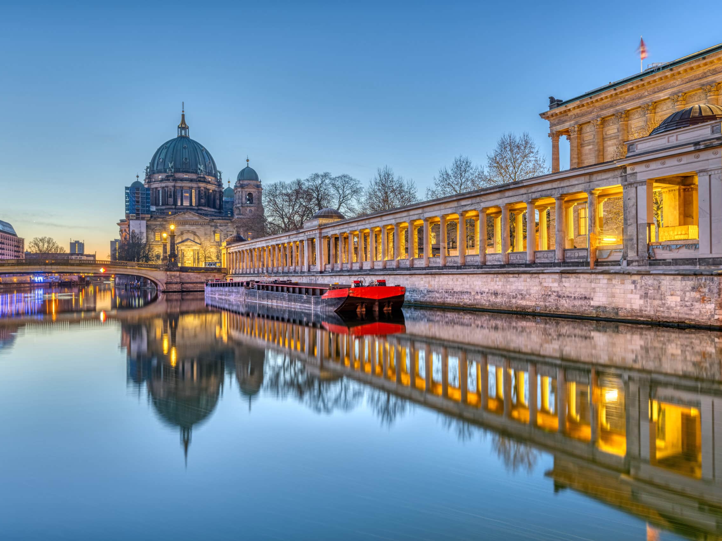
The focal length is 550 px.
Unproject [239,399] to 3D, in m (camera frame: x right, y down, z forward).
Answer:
(-2.23, 2.36, 9.98)

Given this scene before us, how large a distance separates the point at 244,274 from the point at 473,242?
3620 centimetres

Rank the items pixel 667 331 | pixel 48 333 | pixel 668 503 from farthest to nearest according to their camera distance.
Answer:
pixel 48 333
pixel 667 331
pixel 668 503

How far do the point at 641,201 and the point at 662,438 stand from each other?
16.1 meters

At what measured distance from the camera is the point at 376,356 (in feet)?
47.5

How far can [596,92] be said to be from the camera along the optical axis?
39378mm

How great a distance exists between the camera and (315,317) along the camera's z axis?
28.1m

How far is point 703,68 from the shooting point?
32560 millimetres

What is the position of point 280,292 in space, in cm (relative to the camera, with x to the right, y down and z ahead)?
(-551, 153, 3746)

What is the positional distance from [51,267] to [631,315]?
57203mm

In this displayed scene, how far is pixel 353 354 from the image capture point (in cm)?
1496

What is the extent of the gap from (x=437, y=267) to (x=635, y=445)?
26885 mm

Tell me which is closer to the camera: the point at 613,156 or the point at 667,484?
the point at 667,484

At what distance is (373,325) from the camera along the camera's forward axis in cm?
2283

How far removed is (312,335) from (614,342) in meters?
9.91

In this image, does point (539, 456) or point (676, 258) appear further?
point (676, 258)

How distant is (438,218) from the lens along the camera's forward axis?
3559cm

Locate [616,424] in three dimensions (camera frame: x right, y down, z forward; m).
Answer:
(3.61, 2.19, 7.90)

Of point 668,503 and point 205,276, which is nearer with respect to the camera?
point 668,503

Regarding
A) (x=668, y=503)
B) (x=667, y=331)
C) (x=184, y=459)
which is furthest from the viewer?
(x=667, y=331)

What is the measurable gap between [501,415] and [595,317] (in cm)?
1555

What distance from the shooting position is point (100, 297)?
60177mm

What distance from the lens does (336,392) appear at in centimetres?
1045
